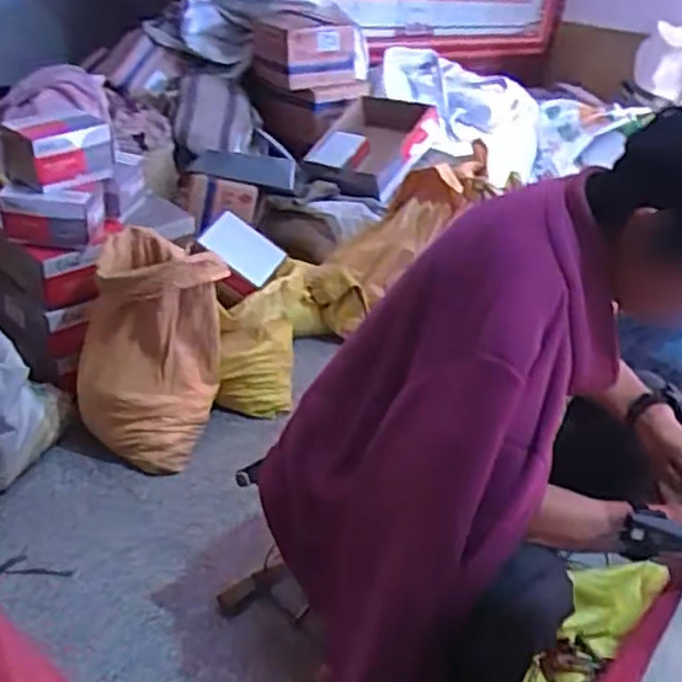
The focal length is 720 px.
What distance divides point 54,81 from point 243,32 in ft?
2.24

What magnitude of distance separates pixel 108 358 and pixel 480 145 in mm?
1500

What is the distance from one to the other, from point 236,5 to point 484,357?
6.698 ft

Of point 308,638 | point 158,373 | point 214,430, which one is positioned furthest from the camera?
point 214,430

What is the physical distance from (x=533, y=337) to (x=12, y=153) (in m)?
1.27

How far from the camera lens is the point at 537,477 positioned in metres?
0.76

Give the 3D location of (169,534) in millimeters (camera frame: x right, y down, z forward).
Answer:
(-338, 382, 1418)

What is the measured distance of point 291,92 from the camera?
96.64 inches

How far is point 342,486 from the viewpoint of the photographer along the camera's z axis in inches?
37.66

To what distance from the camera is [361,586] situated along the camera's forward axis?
0.88 m

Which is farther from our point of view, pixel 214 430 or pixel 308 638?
pixel 214 430

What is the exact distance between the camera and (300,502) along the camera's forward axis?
3.404 ft

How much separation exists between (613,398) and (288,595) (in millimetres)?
638

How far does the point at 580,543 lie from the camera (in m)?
0.79

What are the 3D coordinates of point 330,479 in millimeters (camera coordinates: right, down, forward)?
(-14, 189, 983)

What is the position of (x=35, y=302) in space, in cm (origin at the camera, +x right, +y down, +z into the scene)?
(-69.8, -8.9, 164.3)

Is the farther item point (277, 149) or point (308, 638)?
point (277, 149)

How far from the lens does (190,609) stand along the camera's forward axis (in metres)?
1.26

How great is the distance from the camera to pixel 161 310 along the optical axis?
4.883ft

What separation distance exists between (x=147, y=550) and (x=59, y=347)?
22.55 inches

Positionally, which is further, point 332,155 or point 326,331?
point 332,155

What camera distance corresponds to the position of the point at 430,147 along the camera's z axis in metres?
2.49

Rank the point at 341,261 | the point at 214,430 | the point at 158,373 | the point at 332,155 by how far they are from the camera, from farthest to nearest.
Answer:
the point at 332,155 > the point at 341,261 > the point at 214,430 > the point at 158,373
